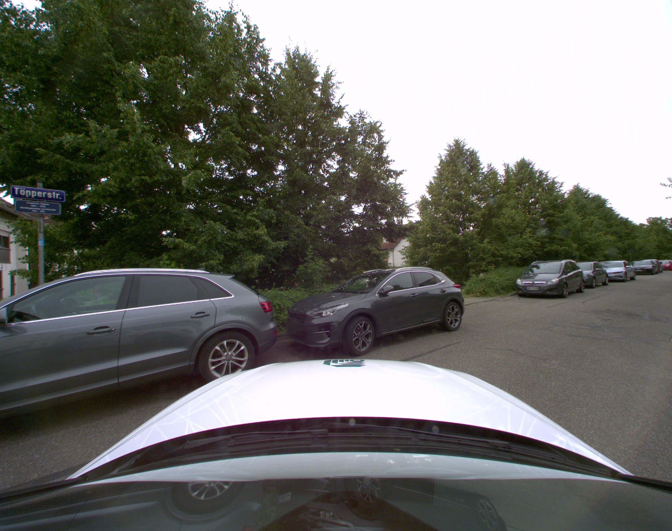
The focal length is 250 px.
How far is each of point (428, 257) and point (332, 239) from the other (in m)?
9.53

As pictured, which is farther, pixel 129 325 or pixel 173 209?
pixel 173 209

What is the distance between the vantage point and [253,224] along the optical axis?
7347 mm

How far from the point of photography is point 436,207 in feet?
60.0

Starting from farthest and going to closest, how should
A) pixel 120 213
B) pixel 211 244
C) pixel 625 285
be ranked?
pixel 625 285 → pixel 120 213 → pixel 211 244

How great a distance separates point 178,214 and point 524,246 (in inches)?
778

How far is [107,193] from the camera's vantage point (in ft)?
15.8

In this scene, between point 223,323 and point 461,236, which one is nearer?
point 223,323

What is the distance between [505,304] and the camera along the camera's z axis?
30.8ft

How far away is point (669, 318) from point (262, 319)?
33.8ft

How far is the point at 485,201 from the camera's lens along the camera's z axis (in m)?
17.4

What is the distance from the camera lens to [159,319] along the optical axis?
2.95m

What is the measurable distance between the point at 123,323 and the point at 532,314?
9.08 meters

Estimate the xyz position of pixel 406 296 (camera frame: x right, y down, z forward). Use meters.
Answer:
(1.33, 0.64, 5.07)

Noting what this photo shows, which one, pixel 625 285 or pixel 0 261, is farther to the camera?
pixel 0 261

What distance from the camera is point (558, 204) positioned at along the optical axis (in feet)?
67.1

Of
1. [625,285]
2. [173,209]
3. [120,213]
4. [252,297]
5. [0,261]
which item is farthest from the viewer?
[0,261]

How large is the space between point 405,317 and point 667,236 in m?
94.6

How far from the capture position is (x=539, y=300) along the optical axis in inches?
395

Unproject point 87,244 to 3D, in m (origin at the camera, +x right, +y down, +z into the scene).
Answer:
(-8.30, -0.62, 8.25)

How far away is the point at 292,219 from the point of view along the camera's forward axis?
346 inches

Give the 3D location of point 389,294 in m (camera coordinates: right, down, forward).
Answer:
(0.95, 0.59, 4.85)

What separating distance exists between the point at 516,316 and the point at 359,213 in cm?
697
